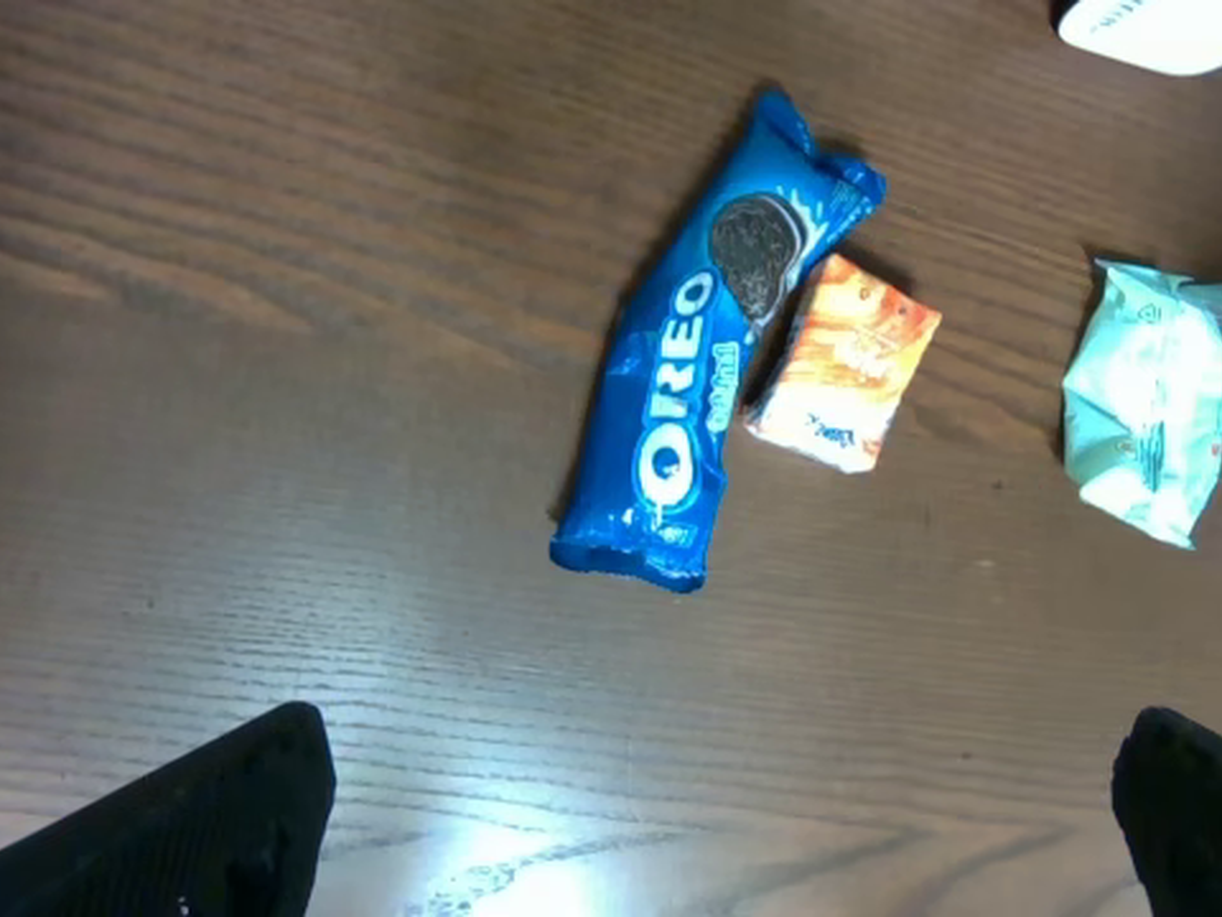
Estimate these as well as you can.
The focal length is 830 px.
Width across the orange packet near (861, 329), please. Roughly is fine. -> Approximately 5 cm.
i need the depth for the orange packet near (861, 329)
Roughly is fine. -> Approximately 32 cm.
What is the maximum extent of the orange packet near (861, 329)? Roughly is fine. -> Approximately 7 cm.
